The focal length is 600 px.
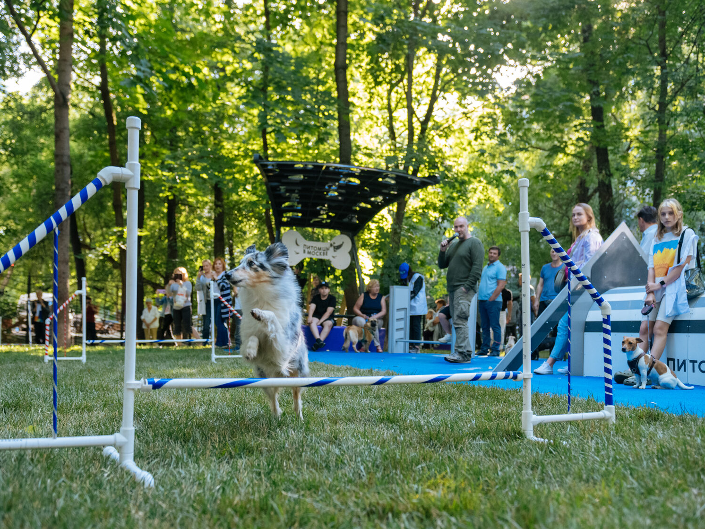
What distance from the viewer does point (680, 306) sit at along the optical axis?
670 centimetres

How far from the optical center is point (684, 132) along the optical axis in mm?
17379

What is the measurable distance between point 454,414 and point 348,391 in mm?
1922

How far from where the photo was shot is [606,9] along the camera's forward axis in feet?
52.6

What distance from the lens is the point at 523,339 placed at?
4045 mm

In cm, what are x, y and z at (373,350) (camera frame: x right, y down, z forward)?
(54, 214, 1487)

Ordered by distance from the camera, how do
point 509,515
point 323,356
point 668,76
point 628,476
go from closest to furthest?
point 509,515
point 628,476
point 323,356
point 668,76

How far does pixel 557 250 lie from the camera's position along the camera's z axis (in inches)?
162

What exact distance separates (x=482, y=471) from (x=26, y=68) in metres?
17.1

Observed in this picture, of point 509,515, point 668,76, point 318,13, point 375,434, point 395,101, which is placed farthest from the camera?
point 395,101

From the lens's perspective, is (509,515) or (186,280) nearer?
(509,515)

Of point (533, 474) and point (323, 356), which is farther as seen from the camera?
point (323, 356)

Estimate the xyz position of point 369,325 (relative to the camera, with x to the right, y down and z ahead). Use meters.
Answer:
(0.41, 1.48, 14.51)

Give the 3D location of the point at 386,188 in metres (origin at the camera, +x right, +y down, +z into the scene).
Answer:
(0.81, -1.78, 14.05)

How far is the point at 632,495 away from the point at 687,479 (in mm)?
380

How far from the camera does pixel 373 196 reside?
1457 centimetres

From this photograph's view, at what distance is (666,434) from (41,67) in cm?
1466

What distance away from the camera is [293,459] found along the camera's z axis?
328cm

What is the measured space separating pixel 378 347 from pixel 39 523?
12.5 m

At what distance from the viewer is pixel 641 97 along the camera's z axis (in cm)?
2052

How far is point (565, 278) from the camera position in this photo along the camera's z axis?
8305mm

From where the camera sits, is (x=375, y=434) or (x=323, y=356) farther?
(x=323, y=356)

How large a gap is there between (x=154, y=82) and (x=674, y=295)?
1256 cm
